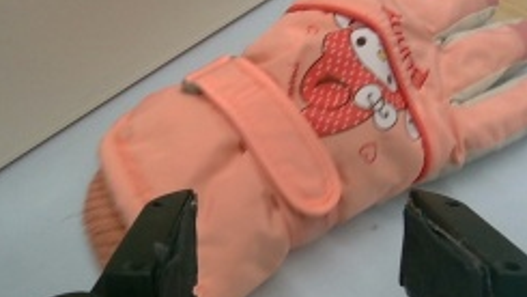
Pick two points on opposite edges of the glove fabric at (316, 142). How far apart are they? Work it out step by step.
Physical size ~ 7.6 cm
Endpoints: (257, 42), (358, 212)
Apparent size = sqrt((358 - 257)**2 + (212 - 42)**2) = 198 px
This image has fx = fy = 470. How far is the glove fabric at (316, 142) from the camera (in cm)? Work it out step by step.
Depth = focal length * physical size / apparent size = 470 * 7.6 / 198 = 18.0 cm
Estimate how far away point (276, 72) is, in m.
0.174
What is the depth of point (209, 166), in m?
0.160
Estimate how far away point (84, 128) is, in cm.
23.1
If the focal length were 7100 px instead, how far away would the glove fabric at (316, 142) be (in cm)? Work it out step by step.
Depth = focal length * physical size / apparent size = 7100 * 7.6 / 198 = 272.5 cm
